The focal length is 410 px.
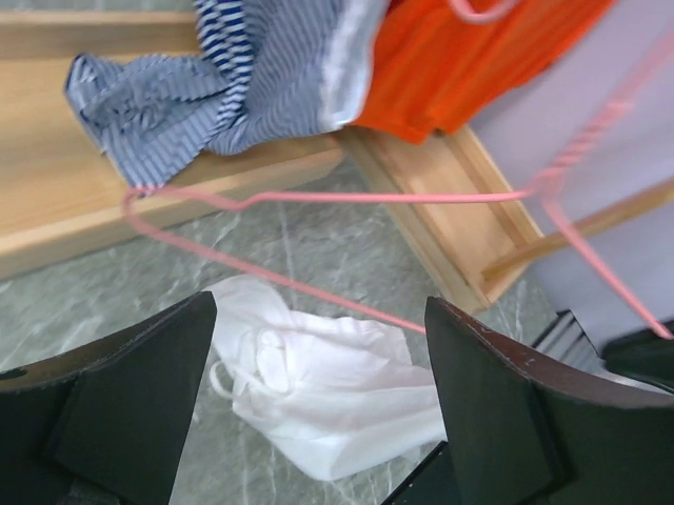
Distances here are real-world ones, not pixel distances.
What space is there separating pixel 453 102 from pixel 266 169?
0.222 meters

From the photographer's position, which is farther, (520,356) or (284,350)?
(284,350)

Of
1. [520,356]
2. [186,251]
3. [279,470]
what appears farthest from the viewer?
[186,251]

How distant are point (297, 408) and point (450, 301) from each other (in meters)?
0.287

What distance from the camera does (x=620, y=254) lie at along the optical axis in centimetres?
65.7

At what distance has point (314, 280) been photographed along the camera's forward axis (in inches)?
19.96

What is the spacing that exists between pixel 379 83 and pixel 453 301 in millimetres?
334

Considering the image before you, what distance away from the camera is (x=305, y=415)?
0.419 m

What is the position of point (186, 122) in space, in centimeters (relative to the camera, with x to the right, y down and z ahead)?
(-15.5, -13.8, 42.8)

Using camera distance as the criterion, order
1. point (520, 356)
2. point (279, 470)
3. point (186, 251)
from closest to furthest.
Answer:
1. point (520, 356)
2. point (279, 470)
3. point (186, 251)

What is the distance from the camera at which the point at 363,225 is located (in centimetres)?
58.0

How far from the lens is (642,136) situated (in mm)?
580

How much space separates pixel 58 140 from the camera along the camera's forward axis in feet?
1.357

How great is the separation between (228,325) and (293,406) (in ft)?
0.349

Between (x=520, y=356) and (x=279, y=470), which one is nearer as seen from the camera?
(x=520, y=356)

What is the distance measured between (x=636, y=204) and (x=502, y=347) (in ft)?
1.613

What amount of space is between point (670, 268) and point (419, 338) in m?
0.408

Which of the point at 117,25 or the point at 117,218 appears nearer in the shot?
the point at 117,218

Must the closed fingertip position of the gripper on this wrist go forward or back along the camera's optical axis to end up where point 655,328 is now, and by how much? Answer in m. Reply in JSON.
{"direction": "forward", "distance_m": 0.076}

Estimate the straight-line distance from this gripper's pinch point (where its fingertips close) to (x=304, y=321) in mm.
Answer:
330

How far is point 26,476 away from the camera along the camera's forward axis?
0.209ft

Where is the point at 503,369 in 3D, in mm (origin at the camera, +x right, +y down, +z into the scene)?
(33, 23, 81)

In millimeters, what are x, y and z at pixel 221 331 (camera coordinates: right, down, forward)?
(-117, 79, 422)

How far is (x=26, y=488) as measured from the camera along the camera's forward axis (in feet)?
0.212

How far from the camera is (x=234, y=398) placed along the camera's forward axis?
1.287 ft

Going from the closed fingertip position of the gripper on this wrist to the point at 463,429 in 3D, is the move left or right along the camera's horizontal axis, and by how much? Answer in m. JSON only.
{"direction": "right", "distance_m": 0.038}

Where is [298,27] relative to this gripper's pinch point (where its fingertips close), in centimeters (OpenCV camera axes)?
(-2.0, -17.8, 13.9)
